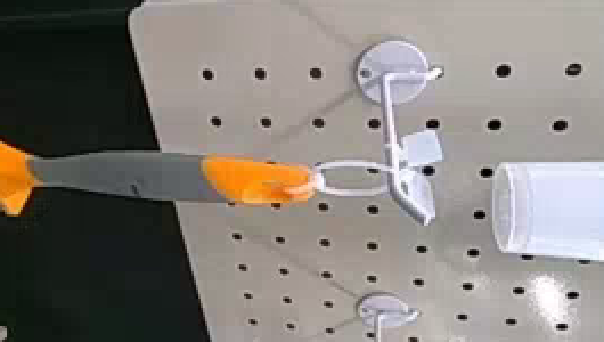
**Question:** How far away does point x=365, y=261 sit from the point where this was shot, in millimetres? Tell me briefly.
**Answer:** Seen from the camera, point x=365, y=261 lies at a depth of 320 mm.

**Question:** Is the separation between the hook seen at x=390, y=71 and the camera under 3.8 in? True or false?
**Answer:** false

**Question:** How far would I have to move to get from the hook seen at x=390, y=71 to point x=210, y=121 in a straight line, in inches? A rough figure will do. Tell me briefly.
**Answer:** The distance separating the hook seen at x=390, y=71 and point x=210, y=121 is roughly 4 in.

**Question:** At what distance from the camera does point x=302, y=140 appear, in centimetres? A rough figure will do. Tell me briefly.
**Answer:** Seen from the camera, point x=302, y=140 lies at a depth of 27 cm.

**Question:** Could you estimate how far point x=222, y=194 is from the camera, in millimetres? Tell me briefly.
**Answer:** Point x=222, y=194 appears at a camera distance of 189 mm.

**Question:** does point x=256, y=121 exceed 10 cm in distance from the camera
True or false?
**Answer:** true

